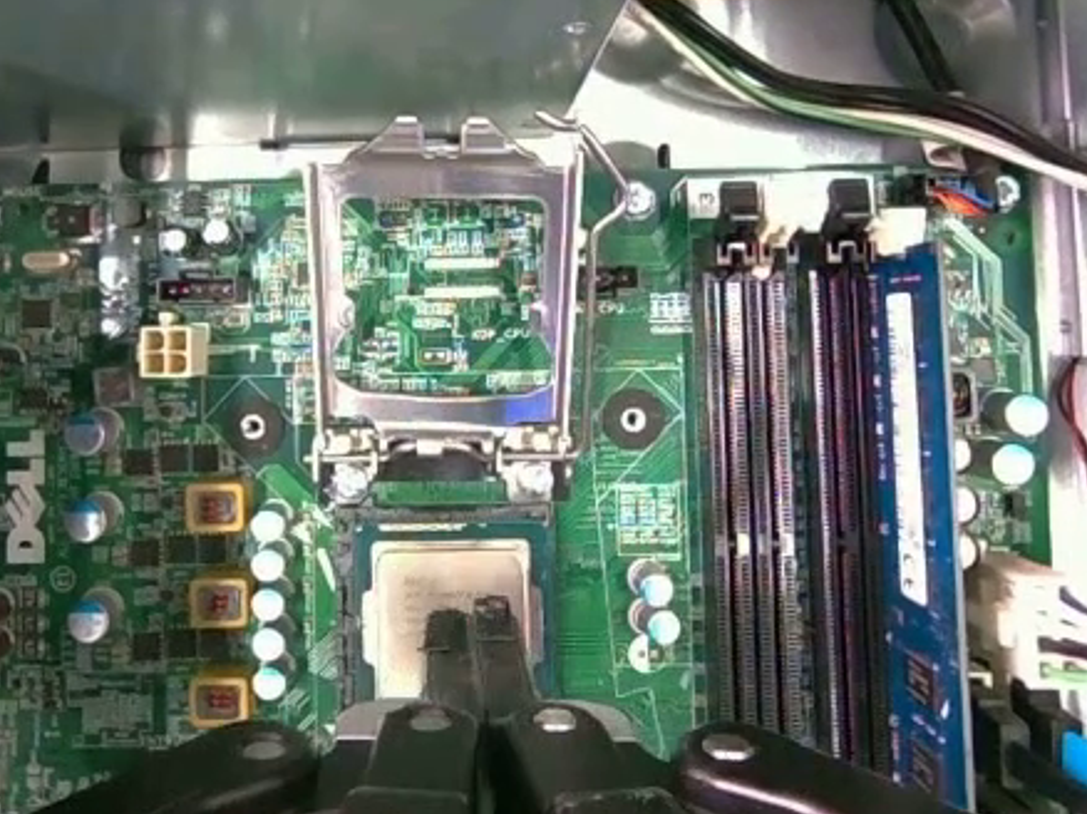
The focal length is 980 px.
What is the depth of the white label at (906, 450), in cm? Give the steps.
True size ≈ 5.3 cm
Opposite edges: (898, 293), (915, 601)
Size in the image = √((915 - 898)² + (601 - 293)²) = 308 px
Depth = focal length · true size / size in the image = 980 · 5.3 / 308 = 16.9 cm
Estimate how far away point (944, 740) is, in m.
0.162
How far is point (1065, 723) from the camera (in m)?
0.170
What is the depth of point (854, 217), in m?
0.177
